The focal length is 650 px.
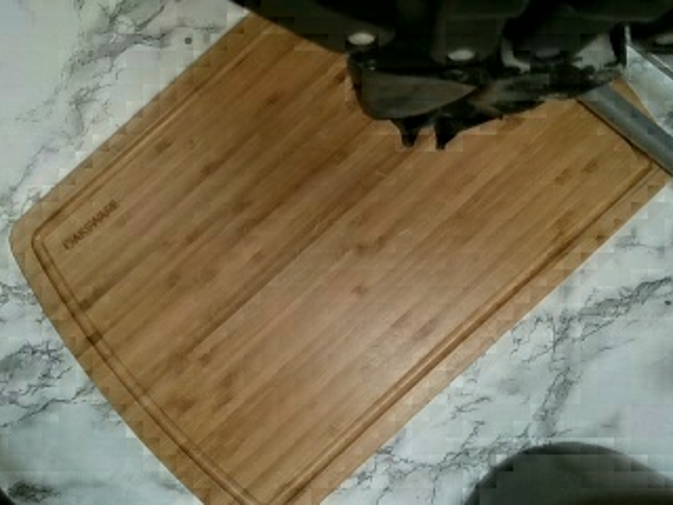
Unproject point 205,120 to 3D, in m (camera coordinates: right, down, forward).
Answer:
(-0.096, -0.097, 0.472)

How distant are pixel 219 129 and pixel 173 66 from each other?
2.45 inches

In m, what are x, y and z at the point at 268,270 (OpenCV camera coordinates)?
(-0.049, 0.013, 0.461)

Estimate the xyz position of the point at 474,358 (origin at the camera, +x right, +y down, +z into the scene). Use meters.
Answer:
(0.095, 0.073, 0.454)

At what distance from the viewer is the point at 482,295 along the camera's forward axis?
0.455 metres

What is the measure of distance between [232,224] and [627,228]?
28.2cm

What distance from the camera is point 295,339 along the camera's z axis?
0.457 metres

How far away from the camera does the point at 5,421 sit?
46.2 cm

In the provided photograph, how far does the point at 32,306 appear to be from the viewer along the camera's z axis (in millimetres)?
469

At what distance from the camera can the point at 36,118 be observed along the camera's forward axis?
48.3 centimetres

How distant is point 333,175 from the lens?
1.528ft

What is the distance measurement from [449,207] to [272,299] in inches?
5.55

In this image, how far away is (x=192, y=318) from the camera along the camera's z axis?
460 millimetres

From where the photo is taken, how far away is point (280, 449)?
0.454 metres

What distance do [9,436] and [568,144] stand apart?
44.8 cm

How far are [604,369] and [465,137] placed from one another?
188 millimetres

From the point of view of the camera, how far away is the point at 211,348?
458 mm

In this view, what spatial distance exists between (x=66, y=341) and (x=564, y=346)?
0.355 meters
